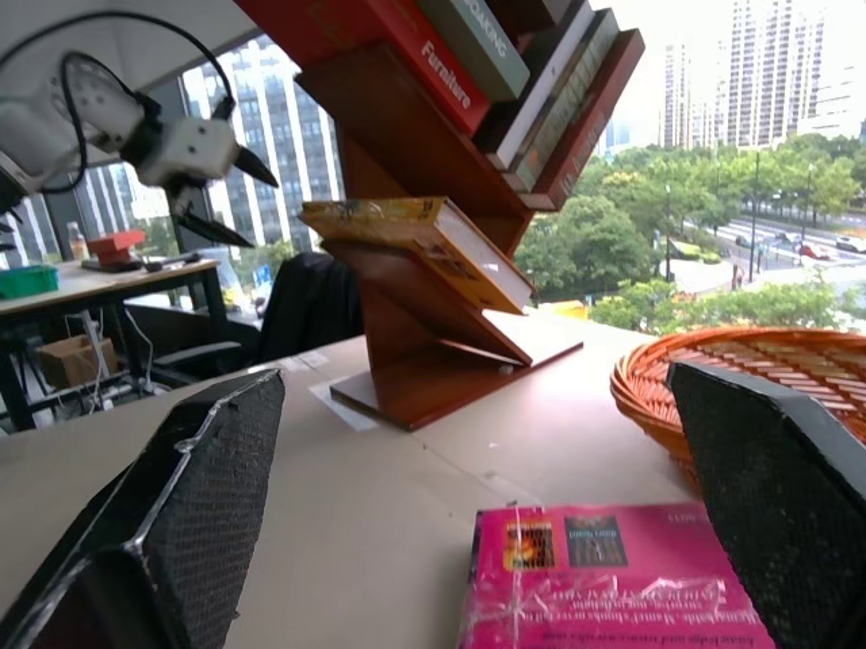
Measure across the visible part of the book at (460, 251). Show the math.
Real size ≈ 19.7 cm
Edge pixels: (348, 201), (528, 282)
Size in pixels = √((528 - 348)² + (282 - 201)²) = 197 px
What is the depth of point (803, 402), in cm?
7.4
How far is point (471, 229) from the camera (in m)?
0.476
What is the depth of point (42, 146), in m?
0.419
